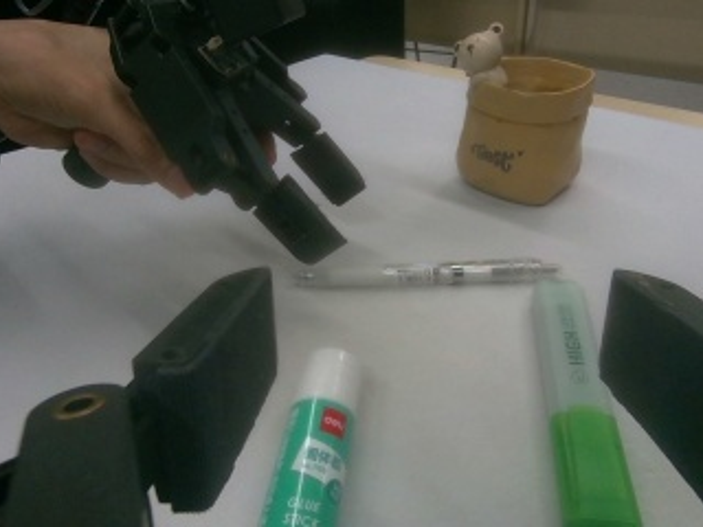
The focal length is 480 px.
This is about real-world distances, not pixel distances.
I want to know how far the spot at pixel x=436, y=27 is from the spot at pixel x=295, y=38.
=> 886 mm
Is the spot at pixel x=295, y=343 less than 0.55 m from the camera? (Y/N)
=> Y
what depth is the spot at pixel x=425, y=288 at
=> 262 mm
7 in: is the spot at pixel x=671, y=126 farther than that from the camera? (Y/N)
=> Y
